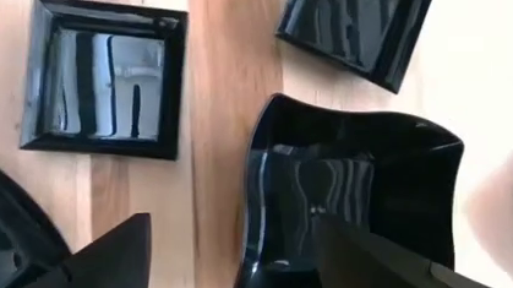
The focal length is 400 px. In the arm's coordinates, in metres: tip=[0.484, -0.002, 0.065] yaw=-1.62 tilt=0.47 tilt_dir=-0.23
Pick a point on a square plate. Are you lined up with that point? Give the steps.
Square plate: pixel (105, 76)
Spot straight below the gripper: (212, 217)
Offset right in the picture ≈ -0.046 m
Offset up in the picture ≈ 0.058 m
Picture right, in the arm's axes = (cos(yaw), sin(yaw)) = (cos(-1.62), sin(-1.62)) = (-0.049, -0.999)
Picture up, in the arm's axes = (-sin(yaw), cos(yaw)) = (0.999, -0.049)
Move = offset right × picture right + offset up × picture up = -0.046 × (-0.049, -0.999) + 0.058 × (0.999, -0.049) = (0.060, 0.043) m
Target = tip + move = (0.484, -0.002) + (0.060, 0.043) = (0.544, 0.041) m
Distance to move = √(0.060² + 0.043²) = 0.074 m
Lined up (within 0.02 m)? 0.074 ≥ 0.02, so no
